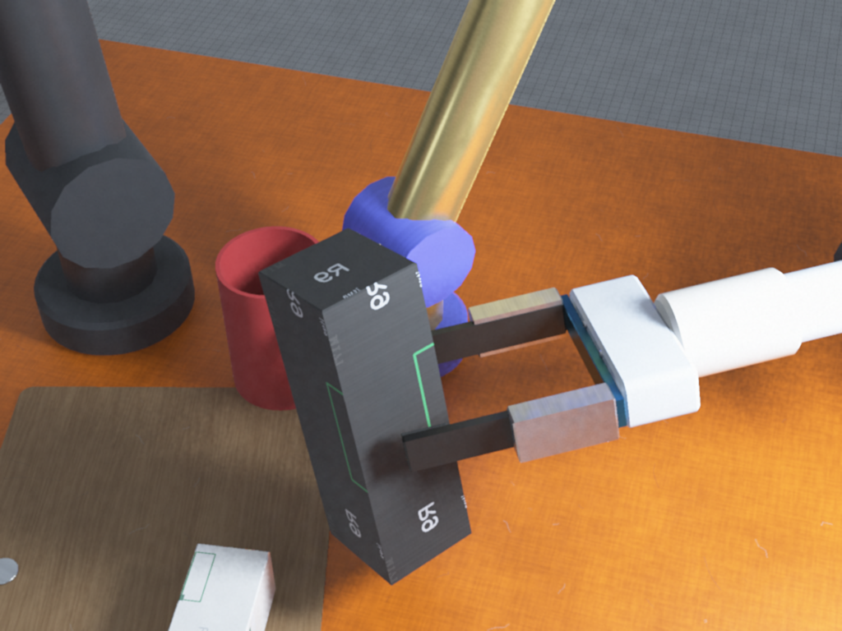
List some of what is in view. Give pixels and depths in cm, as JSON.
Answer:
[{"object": "box", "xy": [367, 398], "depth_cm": 69.6}]

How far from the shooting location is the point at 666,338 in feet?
2.388

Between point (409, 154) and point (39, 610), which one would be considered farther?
point (409, 154)

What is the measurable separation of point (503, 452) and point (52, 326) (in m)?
0.364

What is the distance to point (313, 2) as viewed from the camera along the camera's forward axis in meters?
2.710

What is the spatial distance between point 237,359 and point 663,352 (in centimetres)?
33.6

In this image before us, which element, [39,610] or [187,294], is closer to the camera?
[39,610]

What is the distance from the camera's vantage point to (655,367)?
2.315 feet

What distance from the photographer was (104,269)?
950mm

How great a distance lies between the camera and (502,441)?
0.707 m

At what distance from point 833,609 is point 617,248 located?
1.219 ft

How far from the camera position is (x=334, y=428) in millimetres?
720

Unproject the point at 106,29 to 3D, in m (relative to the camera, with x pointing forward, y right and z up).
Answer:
(2.639, -0.660, 0.601)

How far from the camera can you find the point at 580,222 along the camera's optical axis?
1093 mm

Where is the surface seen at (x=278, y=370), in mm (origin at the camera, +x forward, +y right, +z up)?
(904, -103, -39)

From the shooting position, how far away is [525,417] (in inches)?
27.20

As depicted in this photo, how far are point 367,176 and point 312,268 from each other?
457mm

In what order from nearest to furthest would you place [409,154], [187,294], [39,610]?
[39,610]
[409,154]
[187,294]
